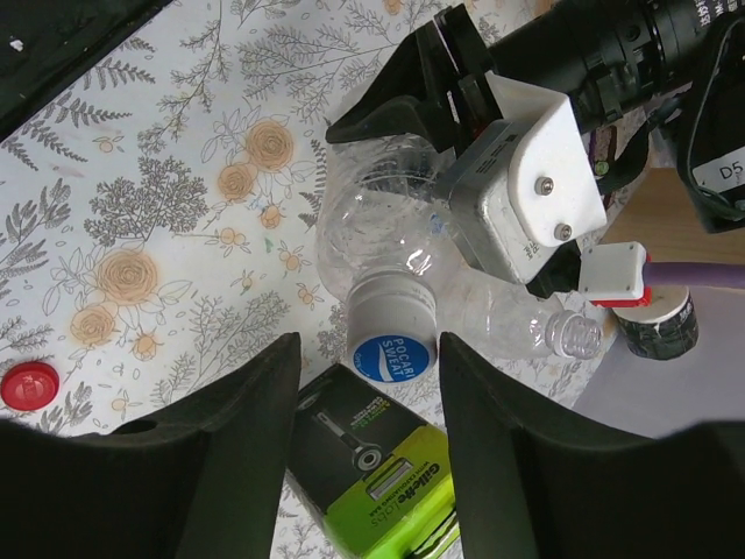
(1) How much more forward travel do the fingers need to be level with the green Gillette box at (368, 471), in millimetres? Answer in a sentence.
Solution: Along where the gripper points, the separation between its tips and the green Gillette box is 22 millimetres.
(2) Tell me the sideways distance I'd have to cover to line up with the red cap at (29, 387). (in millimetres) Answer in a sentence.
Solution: Centering the tool tip on the red cap at (29, 387) calls for a sideways translation of 227 millimetres to the left.
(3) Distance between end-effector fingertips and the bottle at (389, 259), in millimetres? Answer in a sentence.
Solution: From the end effector fingertips to the bottle at (389, 259) it is 31 millimetres.
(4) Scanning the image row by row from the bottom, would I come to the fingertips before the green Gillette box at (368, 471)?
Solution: No.
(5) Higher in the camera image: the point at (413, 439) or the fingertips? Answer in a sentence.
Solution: The fingertips are higher in the camera image.
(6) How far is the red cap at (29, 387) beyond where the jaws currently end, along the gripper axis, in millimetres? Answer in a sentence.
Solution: The fingertips would draw even with the red cap at (29, 387) after a forward move of 58 millimetres.
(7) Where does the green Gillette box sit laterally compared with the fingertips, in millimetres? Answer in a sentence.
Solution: Measured sideways from the fingers, the position of the green Gillette box is 2 millimetres to the left.
